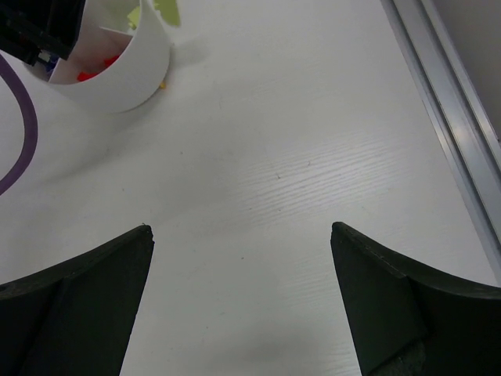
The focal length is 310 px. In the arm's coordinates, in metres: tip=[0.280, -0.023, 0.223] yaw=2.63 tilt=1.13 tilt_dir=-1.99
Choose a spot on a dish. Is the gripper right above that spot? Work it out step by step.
Dish: pixel (117, 77)
Spot straight below the gripper: (282, 251)
Gap right in the image ≈ -0.157 m
Gap up in the image ≈ 0.176 m
Image right, in the arm's axes = (cos(yaw), sin(yaw)) = (cos(2.63), sin(2.63)) = (-0.872, 0.490)
Image up, in the arm's axes = (-sin(yaw), cos(yaw)) = (-0.490, -0.872)
Move = gap right · image right + gap up · image up = -0.157 · (-0.872, 0.490) + 0.176 · (-0.490, -0.872) = (0.051, -0.230) m
New position = tip + move = (0.280, -0.023) + (0.051, -0.230) = (0.331, -0.253) m
Length of the move = √(0.051² + (-0.230)²) = 0.236 m
Lined up (within 0.02 m)? 0.236 ≥ 0.02, so no
